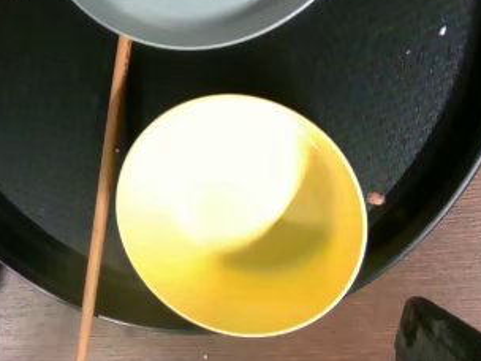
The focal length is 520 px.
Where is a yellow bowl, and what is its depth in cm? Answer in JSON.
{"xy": [239, 205], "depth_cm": 28.6}
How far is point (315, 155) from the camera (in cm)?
25.6
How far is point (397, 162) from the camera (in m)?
0.258
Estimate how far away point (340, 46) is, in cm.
25.4
